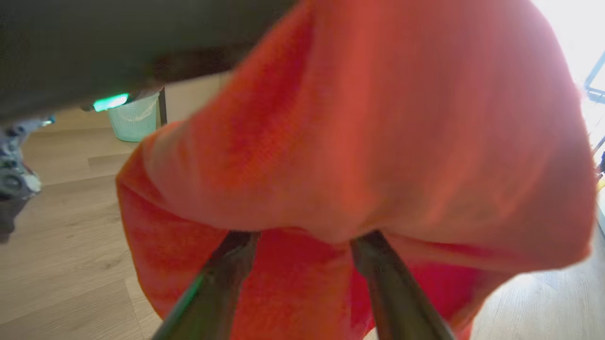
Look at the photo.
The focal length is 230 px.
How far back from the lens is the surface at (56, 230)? 65.8 cm
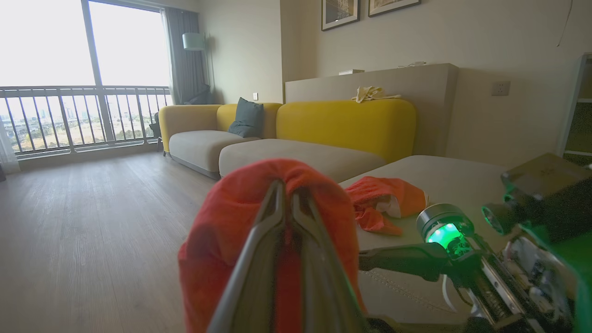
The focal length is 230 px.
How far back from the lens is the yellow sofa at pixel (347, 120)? 143.8 cm
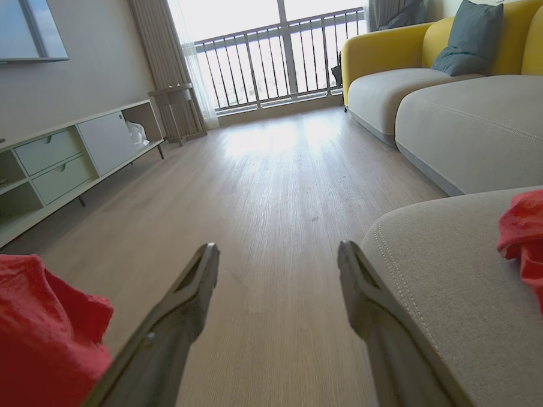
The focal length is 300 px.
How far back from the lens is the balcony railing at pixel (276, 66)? 322.2 cm
